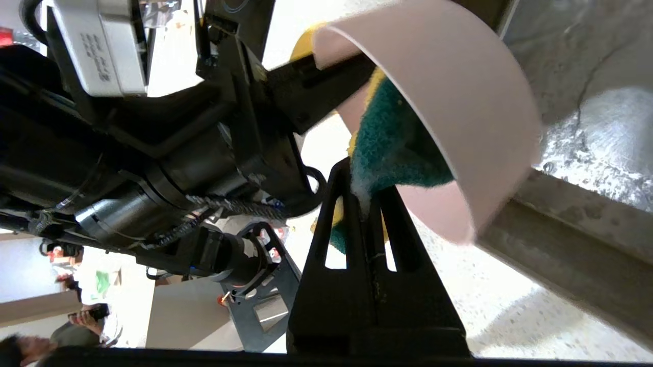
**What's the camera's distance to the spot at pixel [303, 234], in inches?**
It's 23.4 inches away.

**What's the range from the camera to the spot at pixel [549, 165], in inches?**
17.6 inches from the camera.

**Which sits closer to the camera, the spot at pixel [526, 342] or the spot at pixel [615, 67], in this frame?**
The spot at pixel [526, 342] is in front.

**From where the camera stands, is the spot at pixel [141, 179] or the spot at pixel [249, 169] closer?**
The spot at pixel [249, 169] is closer to the camera.

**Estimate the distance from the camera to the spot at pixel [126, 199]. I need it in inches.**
Roughly 7.6 inches.

